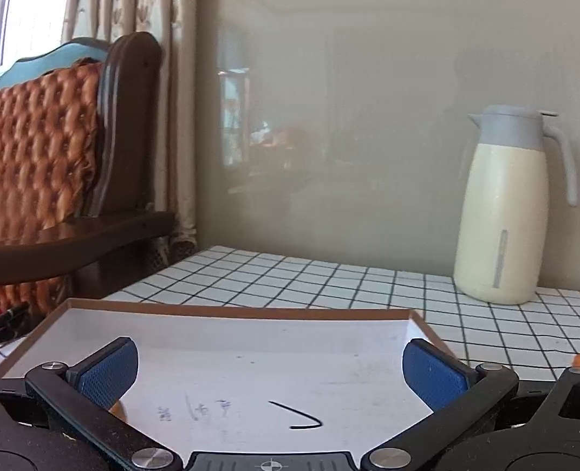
From the viewpoint of this photo, pixel (64, 329) is 319 mm away.
The z-distance from the camera to the box at (240, 314) is 354 mm.
The photo places pixel (5, 288) at a depth of 625 mm.
Pixel (187, 275) and the box at (240, 314) are 243 mm apart.
The photo places pixel (424, 264) at a depth of 659 mm.
In camera coordinates, pixel (187, 275) has a depth of 573 mm.
